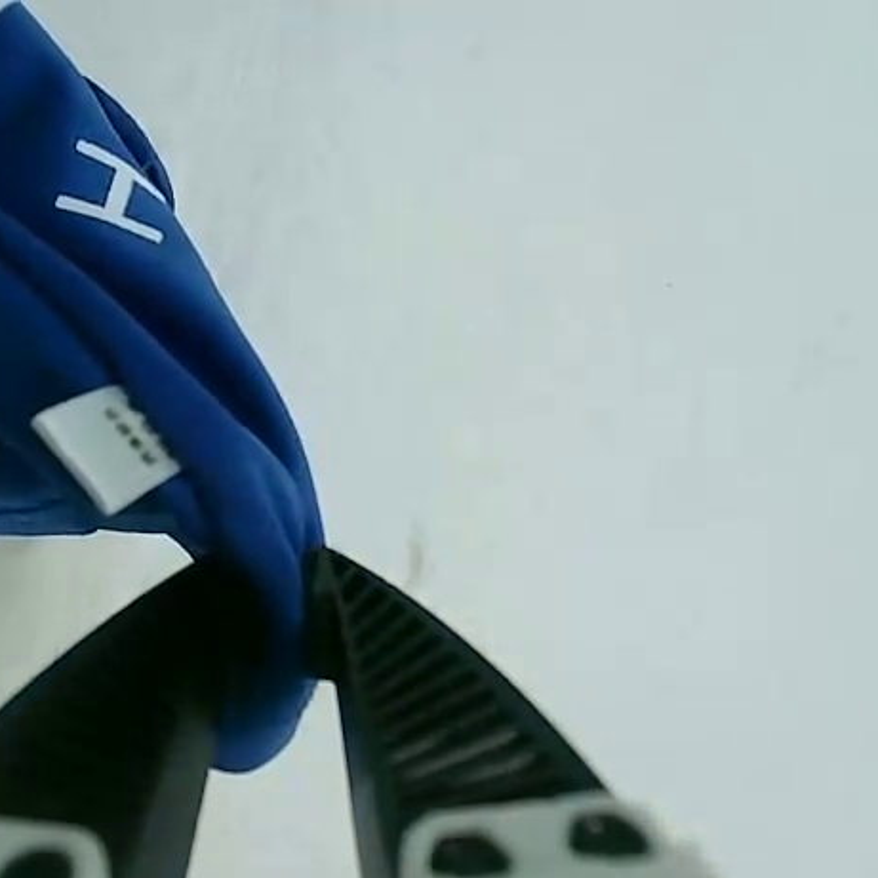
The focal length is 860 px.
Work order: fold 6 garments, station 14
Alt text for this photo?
A black two-fingered gripper pinches blue cloth marked with a white letter H above a pale surface.
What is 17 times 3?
51
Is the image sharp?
No, slightly blurry
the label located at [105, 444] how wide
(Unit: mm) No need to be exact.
Approximately 17 mm.
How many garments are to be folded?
6 garments
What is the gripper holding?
Blue fabric
